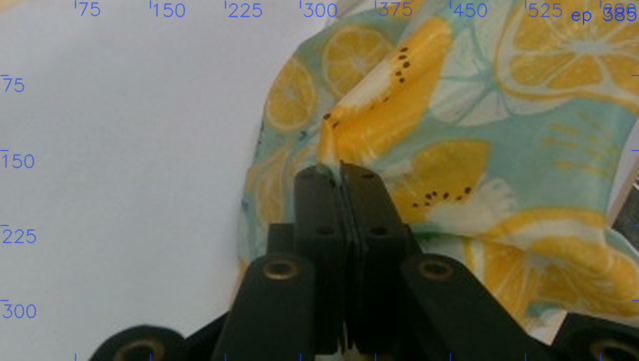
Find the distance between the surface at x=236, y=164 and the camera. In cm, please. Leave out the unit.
33.9
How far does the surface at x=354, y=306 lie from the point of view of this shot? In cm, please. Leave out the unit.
8.3
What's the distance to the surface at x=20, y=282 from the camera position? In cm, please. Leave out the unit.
27.0
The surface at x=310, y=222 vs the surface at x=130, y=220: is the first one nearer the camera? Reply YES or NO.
YES.
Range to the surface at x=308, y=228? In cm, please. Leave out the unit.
8.4
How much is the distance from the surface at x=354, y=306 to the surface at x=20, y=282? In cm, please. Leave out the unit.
27.8
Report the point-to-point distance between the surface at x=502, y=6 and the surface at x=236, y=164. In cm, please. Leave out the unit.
23.9
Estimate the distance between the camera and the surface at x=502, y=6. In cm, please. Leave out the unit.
13.8
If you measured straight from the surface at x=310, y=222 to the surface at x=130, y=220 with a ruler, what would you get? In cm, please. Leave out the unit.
25.4
